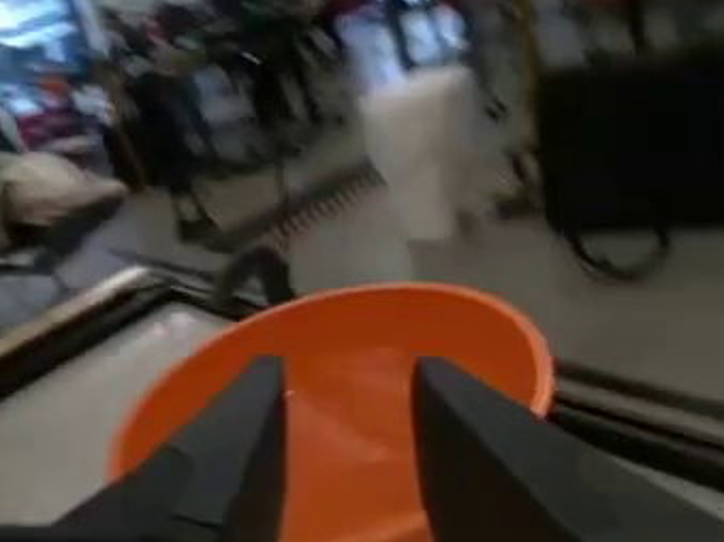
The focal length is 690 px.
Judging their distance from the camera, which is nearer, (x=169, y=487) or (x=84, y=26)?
(x=169, y=487)

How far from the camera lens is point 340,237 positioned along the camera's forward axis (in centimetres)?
289.5

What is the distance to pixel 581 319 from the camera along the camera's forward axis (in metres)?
1.979

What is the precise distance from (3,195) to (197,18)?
1.994 metres

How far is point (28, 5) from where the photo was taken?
157.72 inches

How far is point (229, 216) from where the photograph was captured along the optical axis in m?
3.465

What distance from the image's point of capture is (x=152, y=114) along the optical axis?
3.439 meters

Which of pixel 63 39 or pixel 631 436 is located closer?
pixel 631 436

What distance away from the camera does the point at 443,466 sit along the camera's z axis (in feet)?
0.294

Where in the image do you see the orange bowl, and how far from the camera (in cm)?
(349, 380), 43.6 cm

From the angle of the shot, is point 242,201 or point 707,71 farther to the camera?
point 242,201

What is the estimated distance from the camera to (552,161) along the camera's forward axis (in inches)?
87.38

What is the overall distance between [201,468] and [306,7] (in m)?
3.995

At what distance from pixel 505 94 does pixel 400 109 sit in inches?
59.97

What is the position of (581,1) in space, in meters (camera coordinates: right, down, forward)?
(0.795, -0.996, 2.647)

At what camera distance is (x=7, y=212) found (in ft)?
7.034

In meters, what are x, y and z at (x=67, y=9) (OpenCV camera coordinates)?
(-1.849, -1.641, 4.115)

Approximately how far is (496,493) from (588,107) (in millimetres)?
2241
